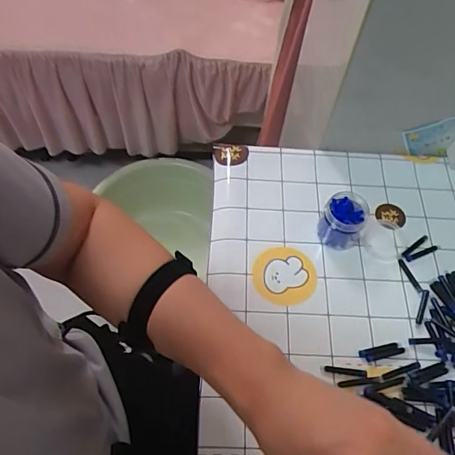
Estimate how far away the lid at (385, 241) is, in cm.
58.0
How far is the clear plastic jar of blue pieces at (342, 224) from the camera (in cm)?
55.6
